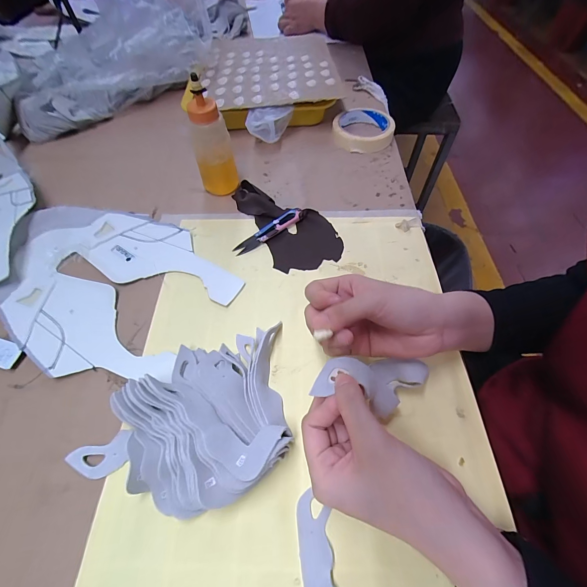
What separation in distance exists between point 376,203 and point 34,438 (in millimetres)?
444

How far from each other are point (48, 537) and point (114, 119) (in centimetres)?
58.4

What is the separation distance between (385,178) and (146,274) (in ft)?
1.139

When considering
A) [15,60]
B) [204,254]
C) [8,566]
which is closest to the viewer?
[8,566]

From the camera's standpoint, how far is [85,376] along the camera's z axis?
284 mm

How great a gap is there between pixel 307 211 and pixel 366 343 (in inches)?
7.82

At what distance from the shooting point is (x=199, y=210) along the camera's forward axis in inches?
16.03

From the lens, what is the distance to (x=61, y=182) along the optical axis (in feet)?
1.456

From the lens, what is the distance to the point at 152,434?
235 mm

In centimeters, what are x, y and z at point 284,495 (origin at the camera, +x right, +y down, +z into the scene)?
(-0.7, 15.9, 23.5)

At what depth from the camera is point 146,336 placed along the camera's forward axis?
0.310 meters

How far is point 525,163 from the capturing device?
175.4 centimetres

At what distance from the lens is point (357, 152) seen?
1.514ft

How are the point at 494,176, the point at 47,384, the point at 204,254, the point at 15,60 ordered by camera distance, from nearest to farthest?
the point at 47,384 < the point at 204,254 < the point at 15,60 < the point at 494,176

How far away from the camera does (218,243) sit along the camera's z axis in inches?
14.63

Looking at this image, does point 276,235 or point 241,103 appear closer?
point 276,235

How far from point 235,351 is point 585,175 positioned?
2211 mm

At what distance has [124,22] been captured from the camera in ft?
1.743

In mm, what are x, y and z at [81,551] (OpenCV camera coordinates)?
(-155, 188, 218)

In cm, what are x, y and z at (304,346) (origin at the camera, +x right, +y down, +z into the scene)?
(1.1, 5.4, 29.9)

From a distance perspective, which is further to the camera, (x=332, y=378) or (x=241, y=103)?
(x=241, y=103)

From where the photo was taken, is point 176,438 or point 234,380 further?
point 234,380

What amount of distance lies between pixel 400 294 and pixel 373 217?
7.13 inches
